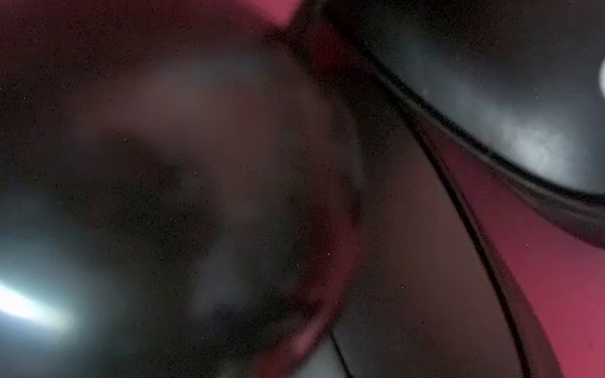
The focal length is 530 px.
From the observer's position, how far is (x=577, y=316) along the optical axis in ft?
0.364

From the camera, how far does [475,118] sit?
0.096 m

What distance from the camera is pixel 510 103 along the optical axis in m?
0.092

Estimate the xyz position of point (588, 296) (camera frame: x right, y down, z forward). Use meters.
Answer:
(0.066, 0.023, 0.110)

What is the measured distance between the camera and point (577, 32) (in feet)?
0.284

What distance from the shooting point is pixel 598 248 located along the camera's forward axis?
108 millimetres

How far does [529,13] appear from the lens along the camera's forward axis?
3.57 inches

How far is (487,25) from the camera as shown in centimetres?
9.4

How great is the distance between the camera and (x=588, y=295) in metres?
0.110

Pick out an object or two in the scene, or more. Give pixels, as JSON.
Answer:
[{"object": "blurred glossy black ball", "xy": [110, 263]}]
